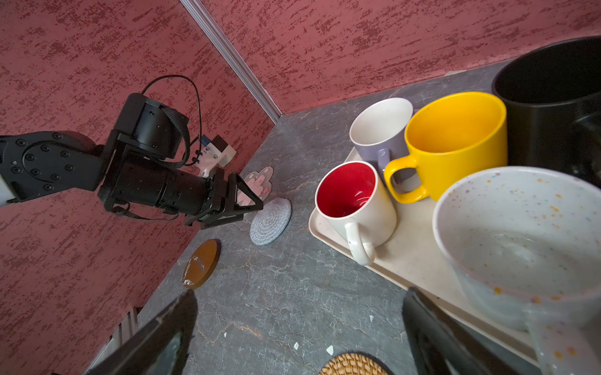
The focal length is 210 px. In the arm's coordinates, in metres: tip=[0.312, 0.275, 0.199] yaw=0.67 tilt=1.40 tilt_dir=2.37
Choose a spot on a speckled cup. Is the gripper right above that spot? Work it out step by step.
Speckled cup: pixel (516, 222)
Spot straight below the gripper: below the picture
Offset right in the picture ≈ 0.135 m
Offset up in the picture ≈ 0.080 m
Picture right, in the arm's axes = (cos(yaw), sin(yaw)) = (cos(0.67), sin(0.67)) = (0.784, 0.621)
Picture up, in the arm's axes = (-sin(yaw), cos(yaw)) = (-0.621, 0.784)
Move = offset right × picture right + offset up × picture up = 0.135 × (0.784, 0.621) + 0.080 × (-0.621, 0.784) = (0.056, 0.147) m
New position = tip + move = (0.312, 0.275) + (0.056, 0.147) = (0.368, 0.422) m
Distance to move = √(0.056² + 0.147²) = 0.157 m
Lined up (within 0.02 m)? 0.157 ≥ 0.02, so no
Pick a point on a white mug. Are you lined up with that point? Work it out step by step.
White mug: pixel (355, 181)
Spot straight below the gripper: below the picture
Offset right in the picture ≈ 0.019 m
Offset up in the picture ≈ 0.189 m
Picture right, in the arm's axes = (cos(yaw), sin(yaw)) = (cos(0.67), sin(0.67)) = (0.784, 0.621)
Picture up, in the arm's axes = (-sin(yaw), cos(yaw)) = (-0.621, 0.784)
Move = offset right × picture right + offset up × picture up = 0.019 × (0.784, 0.621) + 0.189 × (-0.621, 0.784) = (-0.102, 0.160) m
New position = tip + move = (0.312, 0.275) + (-0.102, 0.160) = (0.210, 0.435) m
Distance to move = √((-0.102)² + 0.160²) = 0.190 m
Lined up (within 0.02 m)? 0.190 ≥ 0.02, so no
